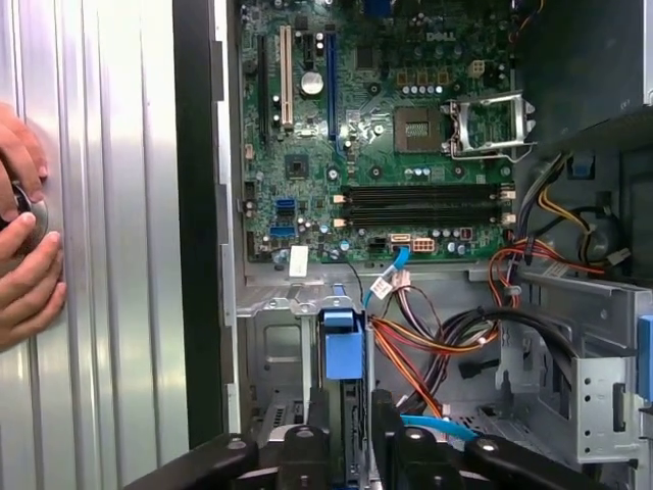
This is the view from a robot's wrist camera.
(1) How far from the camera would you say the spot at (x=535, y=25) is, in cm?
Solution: 33
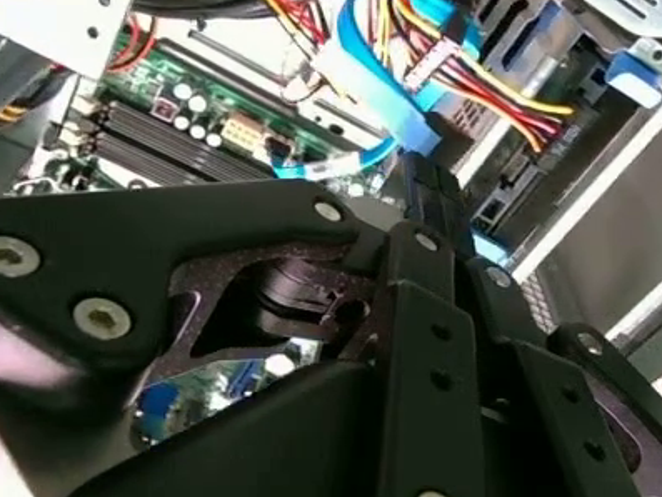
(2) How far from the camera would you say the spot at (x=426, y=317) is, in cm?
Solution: 10
